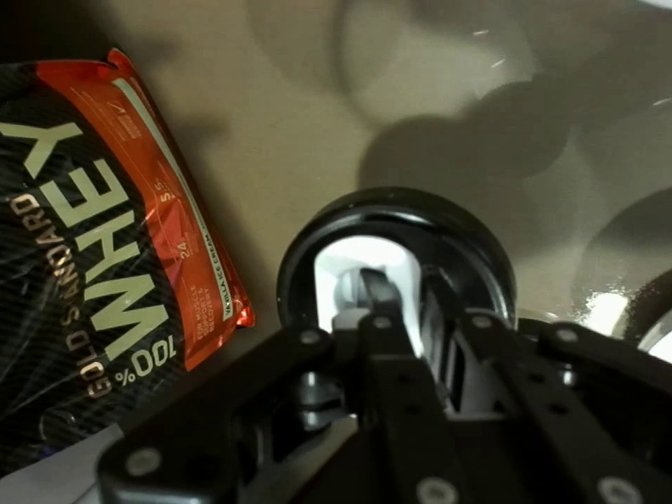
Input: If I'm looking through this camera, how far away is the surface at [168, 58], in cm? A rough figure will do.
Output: 44 cm
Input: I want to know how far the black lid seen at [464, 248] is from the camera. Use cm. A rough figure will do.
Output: 17 cm
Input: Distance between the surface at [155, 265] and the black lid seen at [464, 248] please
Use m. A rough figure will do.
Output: 0.30 m
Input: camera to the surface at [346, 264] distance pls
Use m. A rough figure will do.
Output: 0.17 m
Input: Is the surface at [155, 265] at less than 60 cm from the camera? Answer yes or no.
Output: Yes
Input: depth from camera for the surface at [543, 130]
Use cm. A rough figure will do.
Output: 34 cm
